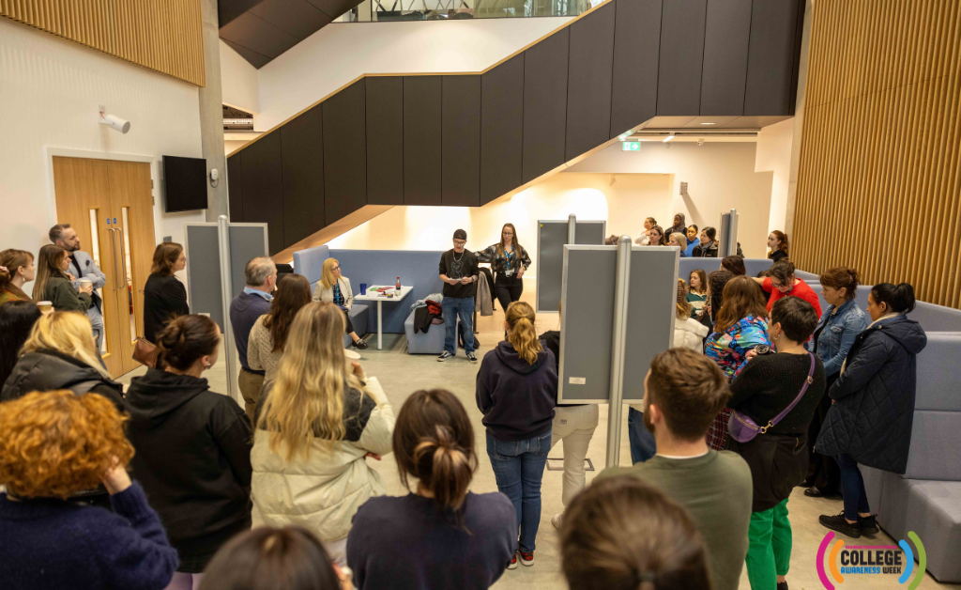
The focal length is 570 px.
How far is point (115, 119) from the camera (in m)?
6.020
